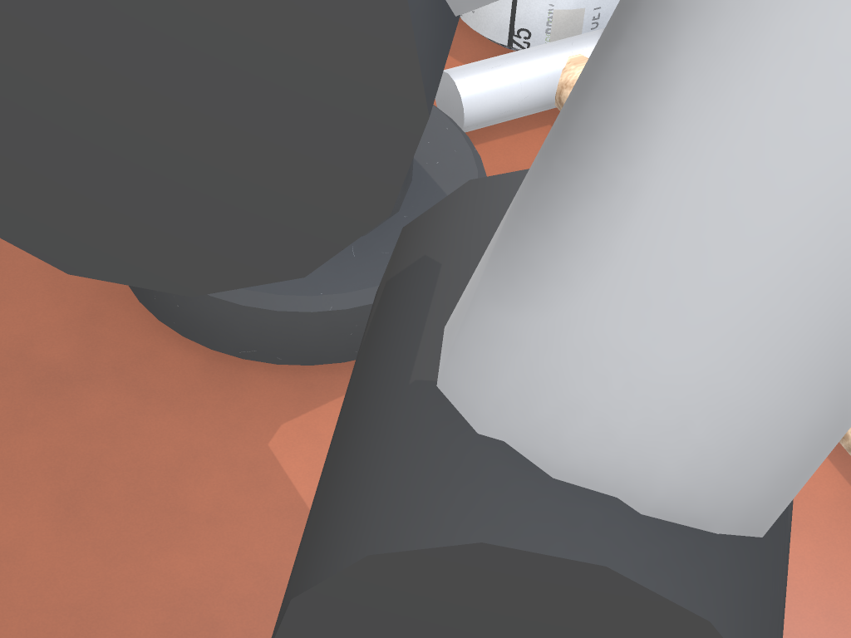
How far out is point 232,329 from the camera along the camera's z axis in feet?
2.359

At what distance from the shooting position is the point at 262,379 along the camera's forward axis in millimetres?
727

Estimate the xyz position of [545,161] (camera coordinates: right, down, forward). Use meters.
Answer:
(0.022, -0.029, 0.376)

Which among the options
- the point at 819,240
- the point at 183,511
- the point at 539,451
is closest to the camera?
the point at 819,240

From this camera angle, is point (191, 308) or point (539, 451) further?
point (191, 308)

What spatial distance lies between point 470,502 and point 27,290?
1.331 ft

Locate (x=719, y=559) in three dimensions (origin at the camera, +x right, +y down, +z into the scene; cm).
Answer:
(5.6, 4.6, 38.6)

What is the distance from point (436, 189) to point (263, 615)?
7.31 inches

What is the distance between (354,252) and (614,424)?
1.193 feet

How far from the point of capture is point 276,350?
2.369ft

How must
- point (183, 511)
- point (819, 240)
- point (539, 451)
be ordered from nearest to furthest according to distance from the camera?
point (819, 240) < point (539, 451) < point (183, 511)

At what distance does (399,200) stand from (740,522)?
365 millimetres

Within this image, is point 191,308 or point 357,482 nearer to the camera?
point 357,482

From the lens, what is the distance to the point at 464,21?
0.878 meters

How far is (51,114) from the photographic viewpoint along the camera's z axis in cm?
34.3

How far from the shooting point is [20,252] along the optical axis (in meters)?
0.767

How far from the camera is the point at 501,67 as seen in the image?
0.824 m

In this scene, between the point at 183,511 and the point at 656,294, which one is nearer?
the point at 656,294

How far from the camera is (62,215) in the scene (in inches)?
14.14

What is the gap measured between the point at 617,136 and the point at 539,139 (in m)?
0.489

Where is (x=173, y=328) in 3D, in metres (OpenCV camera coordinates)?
(-0.092, 0.003, 0.736)

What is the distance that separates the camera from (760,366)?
0.351 m

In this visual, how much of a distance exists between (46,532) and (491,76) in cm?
27.4
